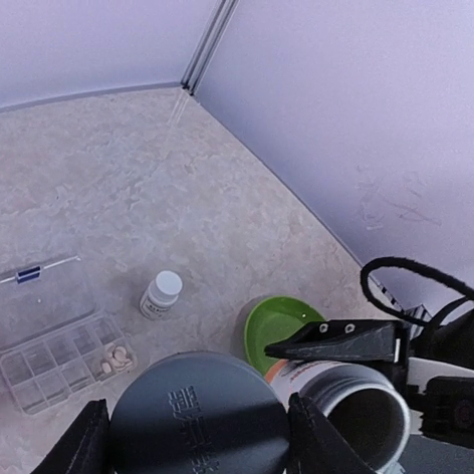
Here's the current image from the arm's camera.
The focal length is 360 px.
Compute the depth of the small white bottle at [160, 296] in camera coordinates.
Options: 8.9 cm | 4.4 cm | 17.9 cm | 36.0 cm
36.0 cm

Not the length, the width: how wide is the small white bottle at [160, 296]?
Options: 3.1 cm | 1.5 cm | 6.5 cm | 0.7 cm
3.1 cm

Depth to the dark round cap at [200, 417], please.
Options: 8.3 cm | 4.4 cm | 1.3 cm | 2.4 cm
8.3 cm

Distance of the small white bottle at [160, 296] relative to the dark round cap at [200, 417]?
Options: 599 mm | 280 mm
280 mm

